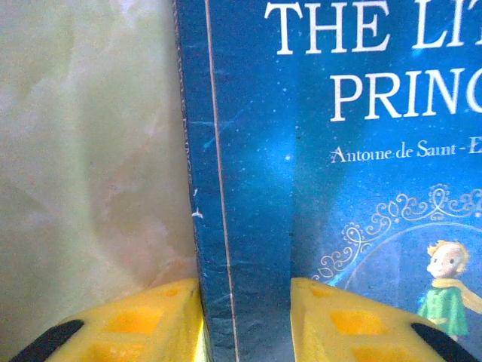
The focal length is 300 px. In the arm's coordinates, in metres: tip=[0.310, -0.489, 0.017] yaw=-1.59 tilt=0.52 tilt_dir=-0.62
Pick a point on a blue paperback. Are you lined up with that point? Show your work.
Blue paperback: at (334, 117)
Where the gripper would land: (244, 273)
Gap right in the picture ≈ 0.021 m
Gap up in the picture ≈ 0.048 m
Picture right, in the arm's axes = (cos(yaw), sin(yaw)) = (cos(-1.59), sin(-1.59)) = (-0.019, -1.000)
Picture up, in the arm's axes = (-sin(yaw), cos(yaw)) = (1.000, -0.019)
Move = gap right × picture right + gap up × picture up = 0.021 × (-0.019, -1.000) + 0.048 × (1.000, -0.019) = (0.048, -0.022) m
Target = tip + move = (0.310, -0.489) + (0.048, -0.022) = (0.358, -0.511) m
Distance to move = √(0.048² + (-0.022)²) = 0.053 m
Lined up (within 0.02 m)? 0.053 ≥ 0.02, so no
